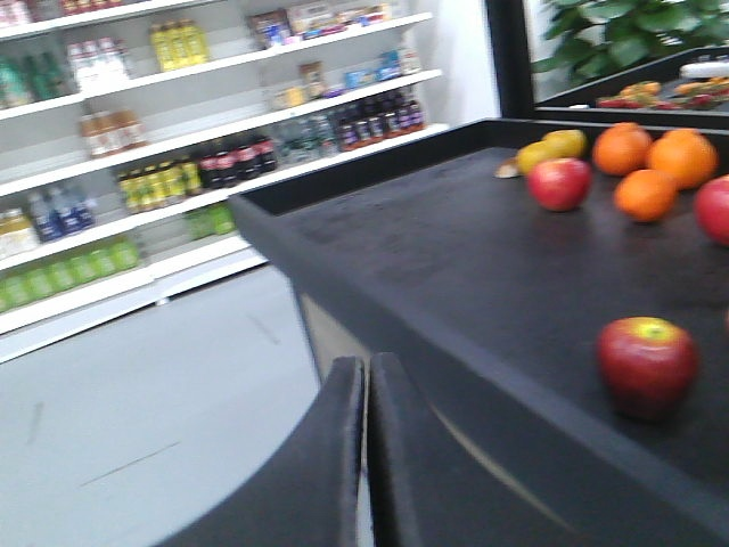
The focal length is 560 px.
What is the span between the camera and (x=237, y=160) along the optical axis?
290.8 centimetres

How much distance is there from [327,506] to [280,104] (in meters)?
3.066

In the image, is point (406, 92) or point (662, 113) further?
point (406, 92)

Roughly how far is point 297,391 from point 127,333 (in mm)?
1089

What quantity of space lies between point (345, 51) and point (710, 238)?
2.806 meters

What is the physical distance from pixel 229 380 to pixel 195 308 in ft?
2.411

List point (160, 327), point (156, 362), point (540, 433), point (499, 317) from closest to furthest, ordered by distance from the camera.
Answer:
point (540, 433) → point (499, 317) → point (156, 362) → point (160, 327)

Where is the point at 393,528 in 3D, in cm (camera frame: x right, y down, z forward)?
(0.4, 3.7, 7.7)

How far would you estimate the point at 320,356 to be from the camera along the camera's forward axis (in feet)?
4.291

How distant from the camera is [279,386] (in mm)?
1883

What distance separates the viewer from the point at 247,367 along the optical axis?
2044 millimetres

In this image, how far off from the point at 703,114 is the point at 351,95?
2.130 m

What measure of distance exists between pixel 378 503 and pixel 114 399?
2174 mm

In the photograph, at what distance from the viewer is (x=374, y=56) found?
10.989ft

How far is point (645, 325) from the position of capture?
1.582 ft

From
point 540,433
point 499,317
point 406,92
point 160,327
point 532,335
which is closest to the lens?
point 540,433

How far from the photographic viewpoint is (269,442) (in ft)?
5.336

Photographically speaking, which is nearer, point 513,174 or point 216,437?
point 513,174

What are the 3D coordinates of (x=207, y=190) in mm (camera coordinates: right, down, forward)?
(-793, -346, 2936)

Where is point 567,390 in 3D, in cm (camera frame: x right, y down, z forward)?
(19.8, 12.7, 54.5)

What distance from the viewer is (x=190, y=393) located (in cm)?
196.0

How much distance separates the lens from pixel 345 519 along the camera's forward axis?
0.064 metres

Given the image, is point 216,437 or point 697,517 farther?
point 216,437
